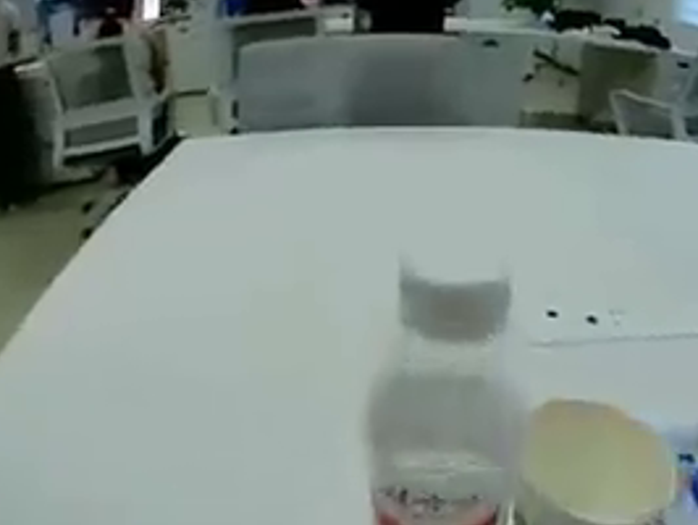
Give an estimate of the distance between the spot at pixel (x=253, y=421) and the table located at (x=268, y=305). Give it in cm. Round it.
14 centimetres.
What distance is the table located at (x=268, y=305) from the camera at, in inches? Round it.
18 inches.
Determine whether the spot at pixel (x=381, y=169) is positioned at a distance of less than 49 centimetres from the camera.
No.
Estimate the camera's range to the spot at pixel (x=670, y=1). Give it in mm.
3651 millimetres.
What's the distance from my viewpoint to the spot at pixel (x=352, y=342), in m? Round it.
0.41 metres.
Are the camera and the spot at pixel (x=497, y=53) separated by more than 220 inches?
No.
